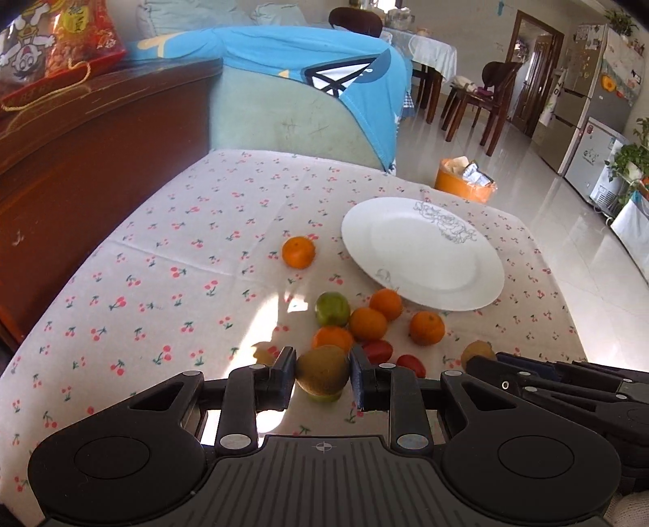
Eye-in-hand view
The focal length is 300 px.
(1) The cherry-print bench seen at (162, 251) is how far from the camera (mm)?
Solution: 284 millimetres
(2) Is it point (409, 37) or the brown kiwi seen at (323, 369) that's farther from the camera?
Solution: point (409, 37)
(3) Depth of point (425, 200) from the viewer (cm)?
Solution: 44.1 centimetres
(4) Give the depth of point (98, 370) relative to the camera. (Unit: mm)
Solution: 184 millimetres
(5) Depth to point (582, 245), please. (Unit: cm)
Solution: 128.7 centimetres
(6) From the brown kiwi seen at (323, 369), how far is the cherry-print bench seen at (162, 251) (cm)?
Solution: 23.8 centimetres
